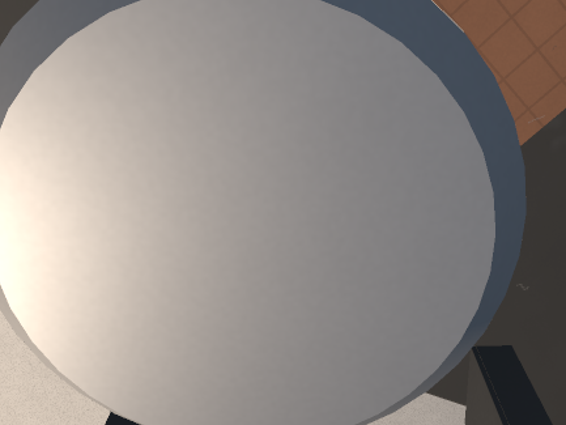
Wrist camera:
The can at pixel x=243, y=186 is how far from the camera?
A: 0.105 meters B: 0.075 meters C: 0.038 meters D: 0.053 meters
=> D: 0.053 meters
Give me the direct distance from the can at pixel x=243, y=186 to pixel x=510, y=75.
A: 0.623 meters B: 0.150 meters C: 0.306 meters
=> B: 0.150 meters
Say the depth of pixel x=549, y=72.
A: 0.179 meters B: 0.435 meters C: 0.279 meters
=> A: 0.179 meters
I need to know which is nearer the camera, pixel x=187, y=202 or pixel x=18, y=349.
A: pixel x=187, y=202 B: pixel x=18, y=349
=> A: pixel x=187, y=202
